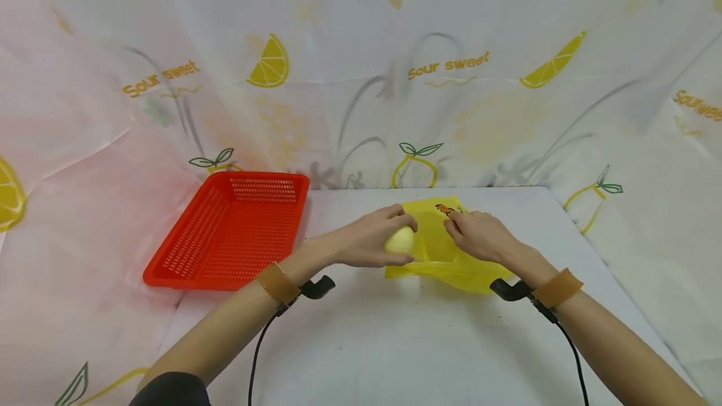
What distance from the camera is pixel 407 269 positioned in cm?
46.1

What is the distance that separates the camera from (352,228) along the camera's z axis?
15.44 inches

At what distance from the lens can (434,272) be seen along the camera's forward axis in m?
0.47

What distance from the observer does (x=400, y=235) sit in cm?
41.7

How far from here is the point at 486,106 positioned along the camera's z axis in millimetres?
616

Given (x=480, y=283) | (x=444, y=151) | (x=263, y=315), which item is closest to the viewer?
(x=263, y=315)

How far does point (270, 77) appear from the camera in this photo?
537mm

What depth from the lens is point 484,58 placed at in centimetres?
51.7

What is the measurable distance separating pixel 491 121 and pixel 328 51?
413mm

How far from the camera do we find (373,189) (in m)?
0.82

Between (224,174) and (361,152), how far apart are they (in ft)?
1.21

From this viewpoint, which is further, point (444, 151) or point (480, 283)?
point (444, 151)

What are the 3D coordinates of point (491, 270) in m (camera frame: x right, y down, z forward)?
(0.235, 0.142, 0.505)

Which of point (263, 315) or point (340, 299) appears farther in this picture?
point (340, 299)

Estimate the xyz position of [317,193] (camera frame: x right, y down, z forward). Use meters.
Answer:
(-0.151, -0.031, 0.789)

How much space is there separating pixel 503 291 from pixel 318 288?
0.937ft

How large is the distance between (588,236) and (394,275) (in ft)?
1.83

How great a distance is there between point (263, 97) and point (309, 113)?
0.10 metres

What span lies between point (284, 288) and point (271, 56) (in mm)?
467

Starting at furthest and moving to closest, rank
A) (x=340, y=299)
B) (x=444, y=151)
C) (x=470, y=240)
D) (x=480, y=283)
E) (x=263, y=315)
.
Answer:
(x=444, y=151) > (x=340, y=299) > (x=480, y=283) > (x=470, y=240) > (x=263, y=315)

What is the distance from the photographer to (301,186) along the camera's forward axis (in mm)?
672

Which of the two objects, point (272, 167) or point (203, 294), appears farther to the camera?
point (272, 167)

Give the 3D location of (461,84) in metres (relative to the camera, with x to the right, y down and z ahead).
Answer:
(0.196, -0.276, 0.556)
